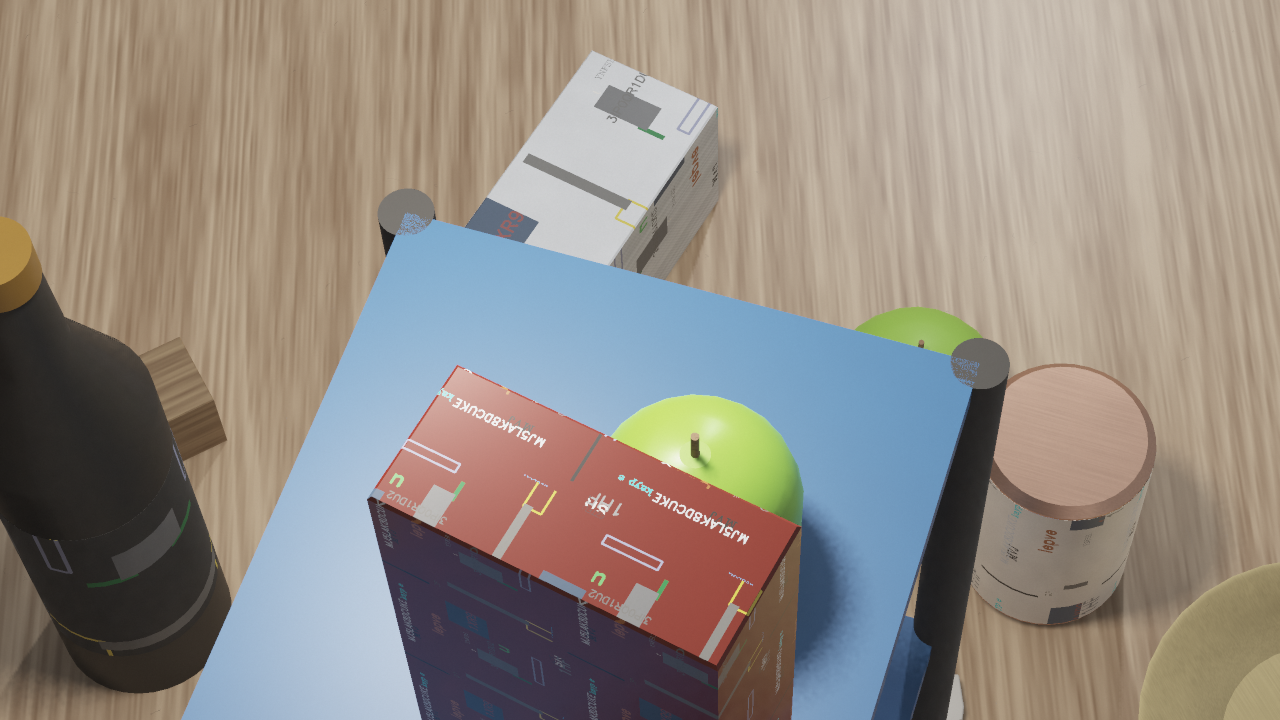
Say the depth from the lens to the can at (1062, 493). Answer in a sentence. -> Seen from the camera, the can at (1062, 493) lies at a depth of 3.6 ft.
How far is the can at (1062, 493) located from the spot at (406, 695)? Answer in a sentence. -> The direct distance between the can at (1062, 493) and the spot at (406, 695) works out to 1.4 ft.
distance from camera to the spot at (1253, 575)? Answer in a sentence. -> The camera is separated from the spot at (1253, 575) by 3.9 ft.
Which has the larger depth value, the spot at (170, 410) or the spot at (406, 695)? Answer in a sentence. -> Of the spot at (170, 410) and the spot at (406, 695), the more remote from the camera is the spot at (170, 410).
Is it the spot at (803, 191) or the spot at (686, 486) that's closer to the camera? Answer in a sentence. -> Between the spot at (803, 191) and the spot at (686, 486), the one closer to the camera is the spot at (686, 486).
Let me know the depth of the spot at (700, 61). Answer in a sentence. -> Seen from the camera, the spot at (700, 61) lies at a depth of 4.5 ft.
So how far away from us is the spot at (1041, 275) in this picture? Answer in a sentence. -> The spot at (1041, 275) is at a depth of 4.2 ft.
